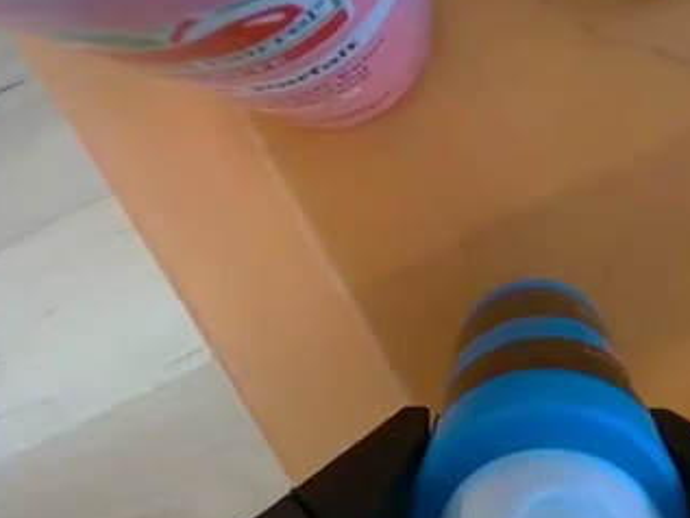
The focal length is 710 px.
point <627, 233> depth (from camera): 16.1 cm
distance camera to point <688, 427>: 8.9 cm
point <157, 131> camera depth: 17.8 cm
